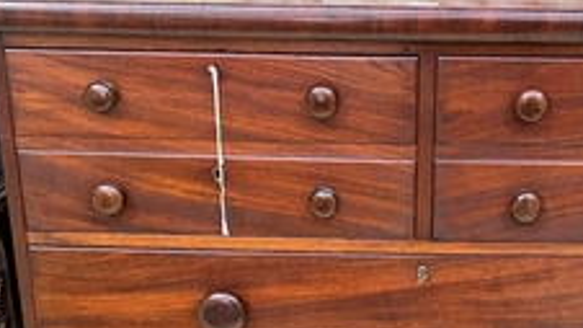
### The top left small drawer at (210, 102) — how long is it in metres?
~0.53m

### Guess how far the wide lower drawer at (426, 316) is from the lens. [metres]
~2.27m

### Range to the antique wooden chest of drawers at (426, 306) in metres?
~2.27m

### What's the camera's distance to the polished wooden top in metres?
~2.09m

